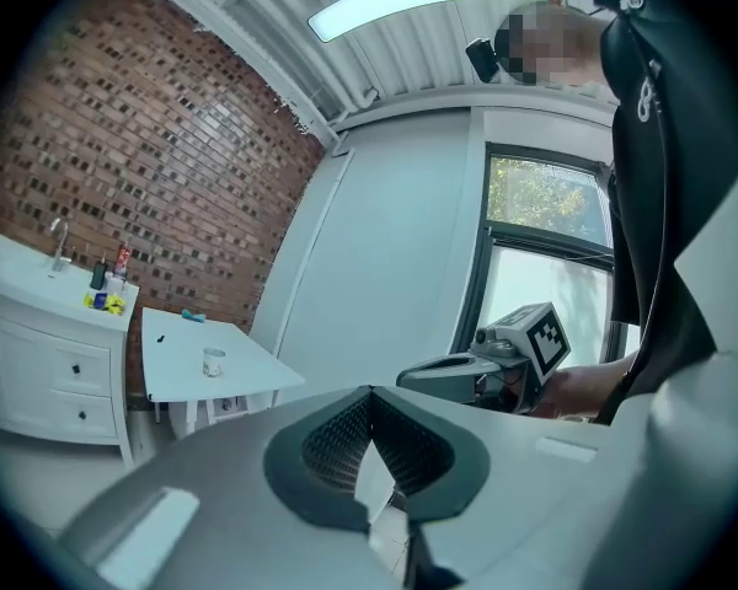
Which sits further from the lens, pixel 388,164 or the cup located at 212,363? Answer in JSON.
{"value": "pixel 388,164"}
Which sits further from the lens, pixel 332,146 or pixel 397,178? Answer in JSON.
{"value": "pixel 332,146"}
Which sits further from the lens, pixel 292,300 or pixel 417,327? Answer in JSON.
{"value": "pixel 292,300"}
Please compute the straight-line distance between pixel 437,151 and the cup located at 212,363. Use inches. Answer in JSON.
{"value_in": 62.4}
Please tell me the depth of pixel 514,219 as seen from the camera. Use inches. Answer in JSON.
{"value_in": 36.9}
